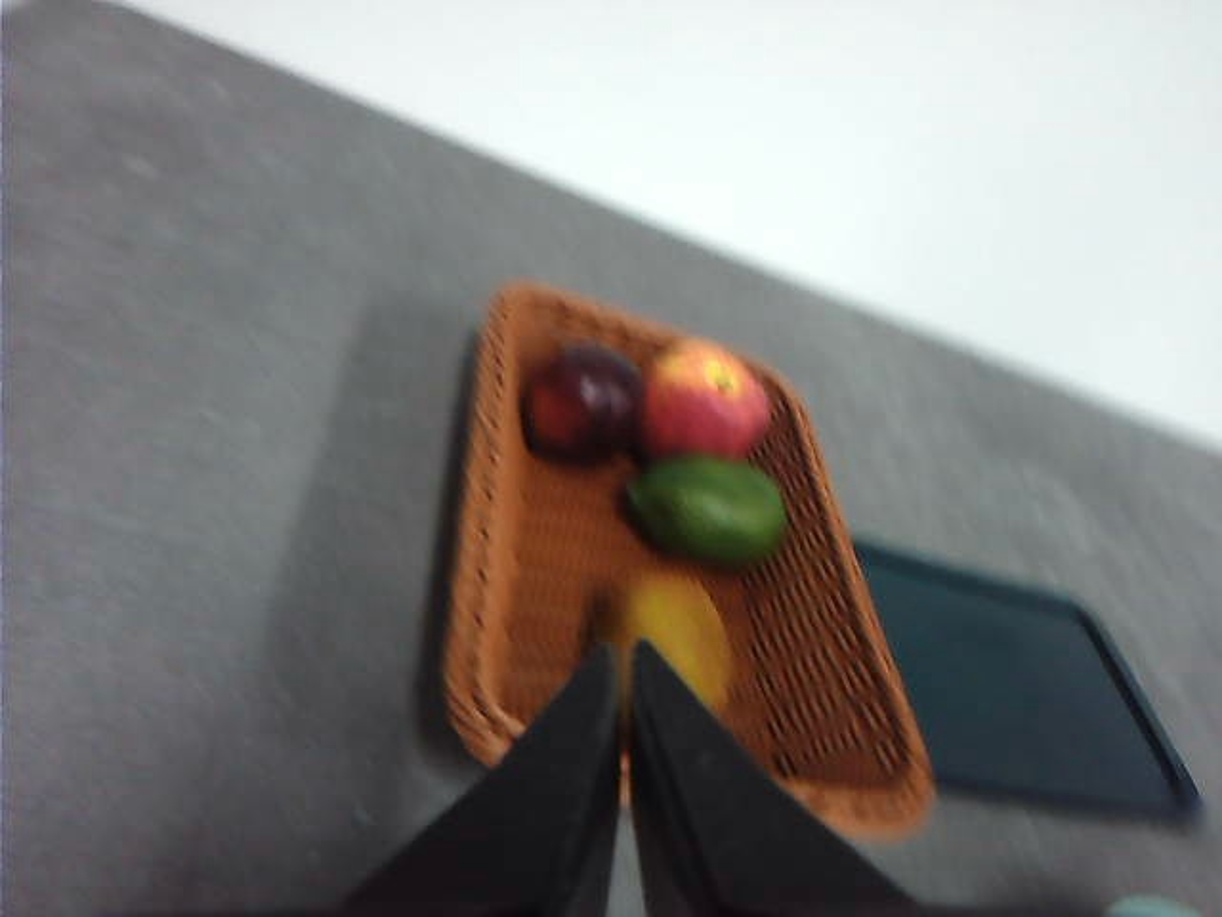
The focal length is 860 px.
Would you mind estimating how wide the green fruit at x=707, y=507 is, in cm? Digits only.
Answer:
5.0
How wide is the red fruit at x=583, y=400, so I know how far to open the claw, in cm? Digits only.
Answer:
5.6
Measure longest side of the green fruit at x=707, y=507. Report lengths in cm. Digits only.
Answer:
8.1
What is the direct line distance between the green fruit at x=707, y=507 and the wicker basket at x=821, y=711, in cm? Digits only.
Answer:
10.5
